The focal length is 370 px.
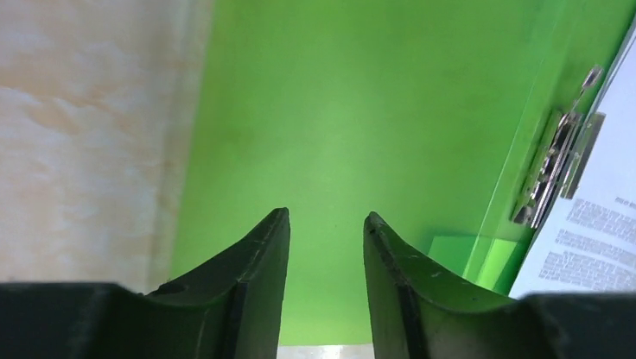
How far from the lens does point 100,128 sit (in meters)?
0.21

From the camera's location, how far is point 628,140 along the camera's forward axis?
1.032 ft

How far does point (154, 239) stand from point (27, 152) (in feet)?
0.28

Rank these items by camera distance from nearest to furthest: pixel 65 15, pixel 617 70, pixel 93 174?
pixel 65 15, pixel 93 174, pixel 617 70

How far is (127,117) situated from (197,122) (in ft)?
0.13

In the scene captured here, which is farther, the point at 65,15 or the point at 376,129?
the point at 376,129

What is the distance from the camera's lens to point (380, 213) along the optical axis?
0.915ft

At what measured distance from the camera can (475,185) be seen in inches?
11.53

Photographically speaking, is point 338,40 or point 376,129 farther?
point 376,129

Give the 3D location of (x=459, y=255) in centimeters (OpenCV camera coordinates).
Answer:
(11.8, 6.4, 31.1)

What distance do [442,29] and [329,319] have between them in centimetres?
23.0

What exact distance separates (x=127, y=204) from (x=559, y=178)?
32.5cm

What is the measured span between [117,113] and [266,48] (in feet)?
0.31

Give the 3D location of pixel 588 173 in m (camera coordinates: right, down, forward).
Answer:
(0.230, -0.005, 0.312)

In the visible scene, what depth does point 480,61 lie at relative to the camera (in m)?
0.26

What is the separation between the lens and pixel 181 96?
0.22 m

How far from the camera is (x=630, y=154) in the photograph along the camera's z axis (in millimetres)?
320

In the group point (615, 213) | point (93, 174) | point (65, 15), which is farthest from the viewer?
point (615, 213)

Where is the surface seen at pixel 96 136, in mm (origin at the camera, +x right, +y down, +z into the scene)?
(-127, -25, 215)

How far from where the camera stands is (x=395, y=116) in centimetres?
25.7

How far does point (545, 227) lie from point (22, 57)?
0.38m

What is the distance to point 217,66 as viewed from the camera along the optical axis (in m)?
0.22
